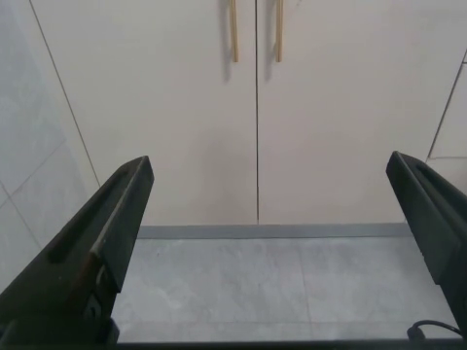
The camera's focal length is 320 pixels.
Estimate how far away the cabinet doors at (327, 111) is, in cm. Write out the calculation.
Physical size ~ 37.8 cm
Edges: (258, 111), (443, 111)
Size in pixels = 443 - 258 = 185 px
Depth = focal length * physical size / size in pixels = 320 * 37.8 / 185 = 65.4 cm
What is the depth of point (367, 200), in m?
0.79
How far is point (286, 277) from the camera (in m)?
0.84
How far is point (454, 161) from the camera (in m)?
0.71
